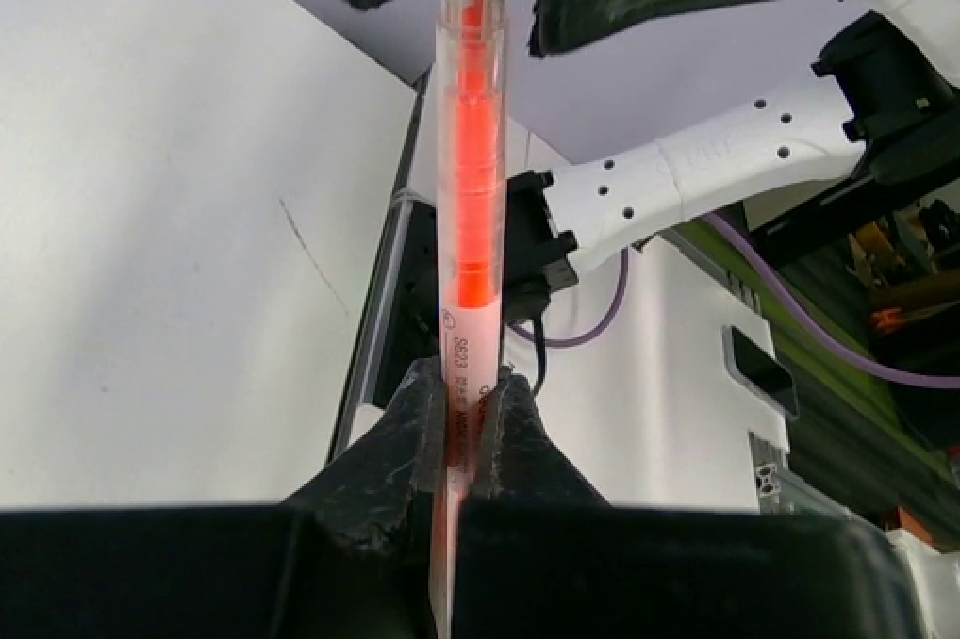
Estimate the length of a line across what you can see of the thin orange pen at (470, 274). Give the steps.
True span: about 1.0 cm
Opposite edges: (437, 274), (501, 275)
Span in the image = sqrt((501 - 437)^2 + (275 - 274)^2) = 64 px
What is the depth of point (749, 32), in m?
0.693
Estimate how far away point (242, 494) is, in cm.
42.3
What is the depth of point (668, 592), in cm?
3.2
